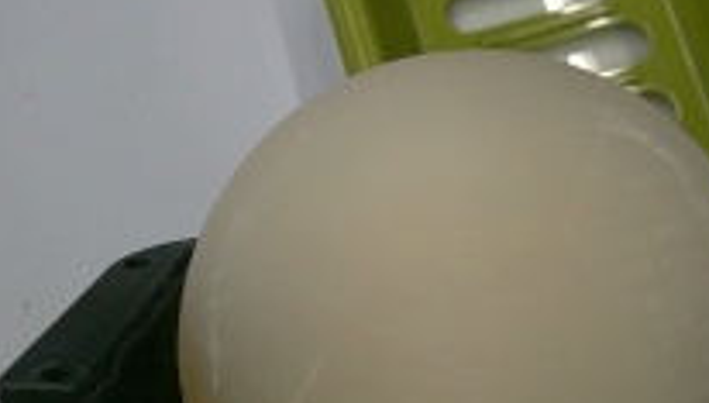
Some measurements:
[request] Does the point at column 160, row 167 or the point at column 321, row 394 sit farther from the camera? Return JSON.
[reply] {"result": "point at column 160, row 167"}
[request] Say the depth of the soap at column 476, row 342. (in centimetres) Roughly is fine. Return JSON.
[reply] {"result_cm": 7}
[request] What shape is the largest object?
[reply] It looks round, with a smooth curved edge.
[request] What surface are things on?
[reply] a plain, pale surface
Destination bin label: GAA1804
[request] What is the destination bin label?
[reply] The destination bin label is GAA1804.
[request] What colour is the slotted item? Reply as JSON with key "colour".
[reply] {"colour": "green"}
